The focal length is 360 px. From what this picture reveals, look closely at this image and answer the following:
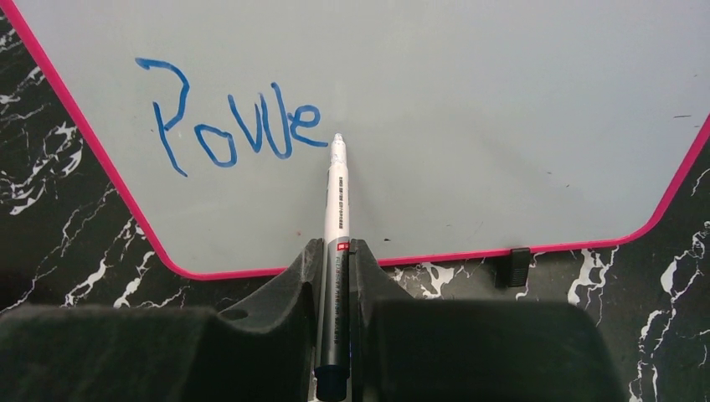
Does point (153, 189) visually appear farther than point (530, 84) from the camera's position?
Yes

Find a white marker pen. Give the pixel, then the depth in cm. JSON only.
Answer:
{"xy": [337, 208], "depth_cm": 14.9}

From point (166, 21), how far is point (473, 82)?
150mm

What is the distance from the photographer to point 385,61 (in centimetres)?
17.8

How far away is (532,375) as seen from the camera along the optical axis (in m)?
0.030

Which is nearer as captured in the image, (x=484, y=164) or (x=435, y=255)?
(x=484, y=164)

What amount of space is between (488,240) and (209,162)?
18.6 cm

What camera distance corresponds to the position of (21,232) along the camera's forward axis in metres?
0.313

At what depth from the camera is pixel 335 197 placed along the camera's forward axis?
154 millimetres

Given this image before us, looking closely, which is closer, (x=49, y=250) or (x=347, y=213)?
(x=347, y=213)

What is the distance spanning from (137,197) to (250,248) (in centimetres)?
7.5

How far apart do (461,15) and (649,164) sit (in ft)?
0.500

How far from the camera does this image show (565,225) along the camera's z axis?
24.3 cm

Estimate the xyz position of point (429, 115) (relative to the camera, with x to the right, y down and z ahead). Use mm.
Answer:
(39, -48, 195)

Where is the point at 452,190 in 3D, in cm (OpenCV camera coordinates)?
(6.0, -0.9, 22.3)

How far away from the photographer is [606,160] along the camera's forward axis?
0.703 ft

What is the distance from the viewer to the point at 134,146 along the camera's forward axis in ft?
0.645

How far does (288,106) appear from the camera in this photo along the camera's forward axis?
18.9cm
